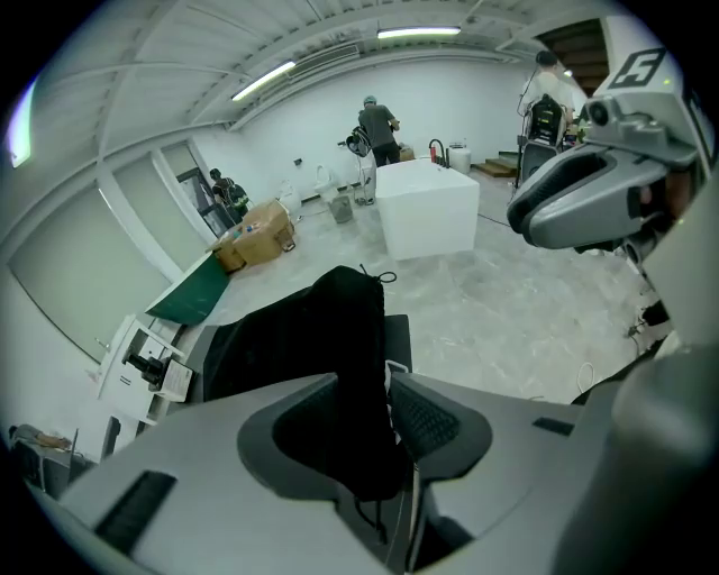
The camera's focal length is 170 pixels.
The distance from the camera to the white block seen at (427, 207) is 1.1 m.
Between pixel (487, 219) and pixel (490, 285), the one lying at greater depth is pixel (487, 219).
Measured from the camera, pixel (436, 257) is 1.4 m away.
